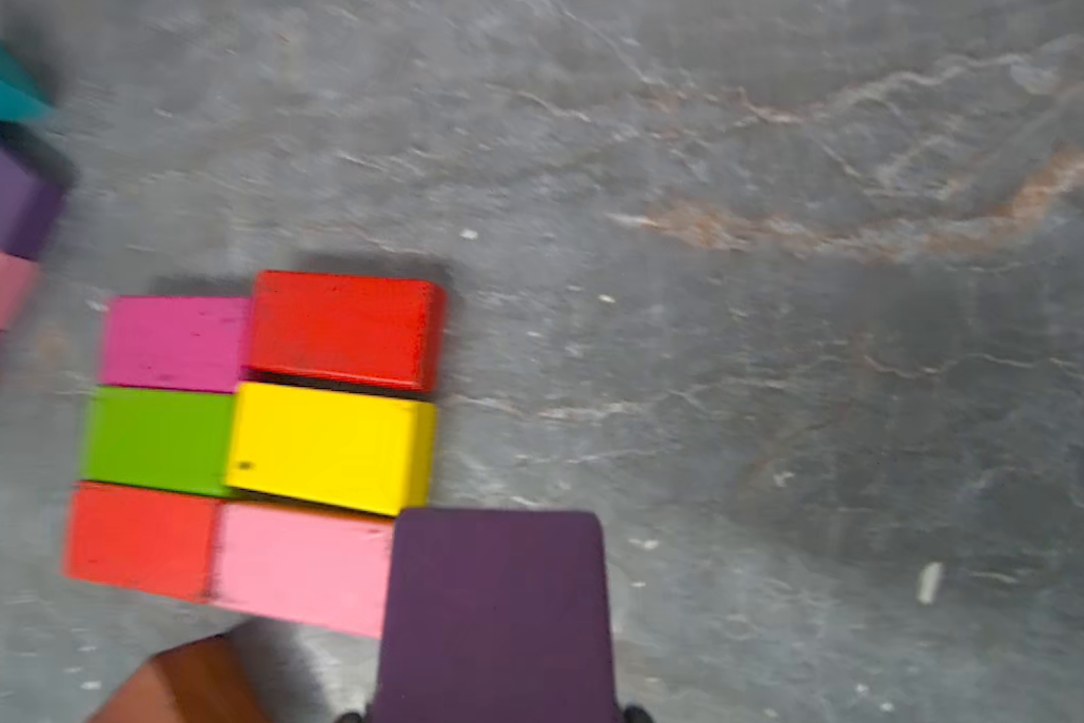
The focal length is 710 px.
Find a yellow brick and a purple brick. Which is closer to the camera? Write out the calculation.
Yellow brick: pixel (323, 447), depth ≈ 20.5 cm
Purple brick: pixel (492, 710), depth ≈ 8.5 cm
Depths: 8.5 < 20.5
Closer: purple brick
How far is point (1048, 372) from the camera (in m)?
0.158
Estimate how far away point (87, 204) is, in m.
0.274
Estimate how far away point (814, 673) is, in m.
0.166
